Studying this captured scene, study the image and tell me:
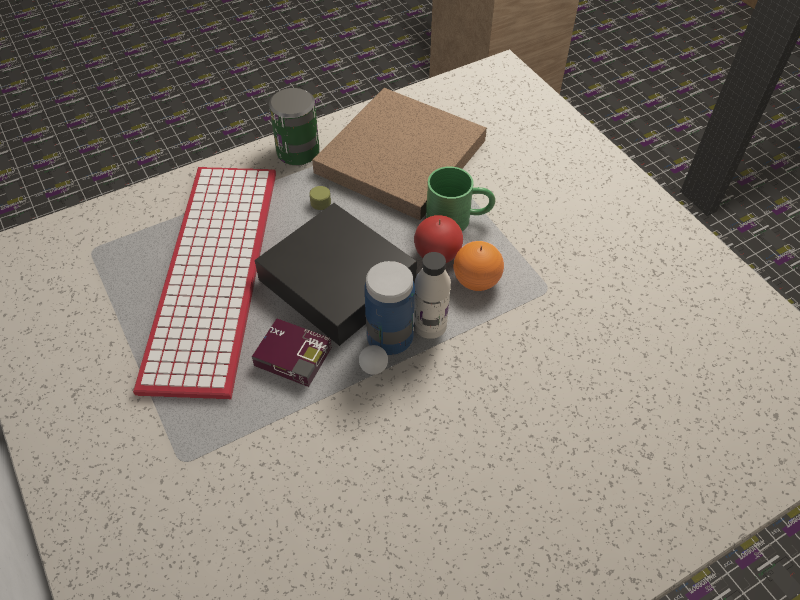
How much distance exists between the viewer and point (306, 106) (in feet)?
4.074

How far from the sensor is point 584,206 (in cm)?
126.3

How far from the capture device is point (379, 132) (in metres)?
1.322

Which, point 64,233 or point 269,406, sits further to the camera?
point 64,233

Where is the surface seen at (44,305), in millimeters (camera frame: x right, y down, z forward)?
(-520, 8, 1135)

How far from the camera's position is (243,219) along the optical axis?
1217mm

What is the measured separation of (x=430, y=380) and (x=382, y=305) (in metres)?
0.139

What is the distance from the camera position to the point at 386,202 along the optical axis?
4.113 feet

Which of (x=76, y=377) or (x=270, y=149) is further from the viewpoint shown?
(x=270, y=149)

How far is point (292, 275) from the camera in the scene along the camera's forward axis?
1108mm

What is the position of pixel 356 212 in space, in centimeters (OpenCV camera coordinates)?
(-7.0, -14.1, 125.1)

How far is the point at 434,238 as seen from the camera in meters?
1.134

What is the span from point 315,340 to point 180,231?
309 mm

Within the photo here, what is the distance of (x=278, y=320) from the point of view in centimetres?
108.8

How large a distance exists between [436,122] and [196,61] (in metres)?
1.990

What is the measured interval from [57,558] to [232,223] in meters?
0.538

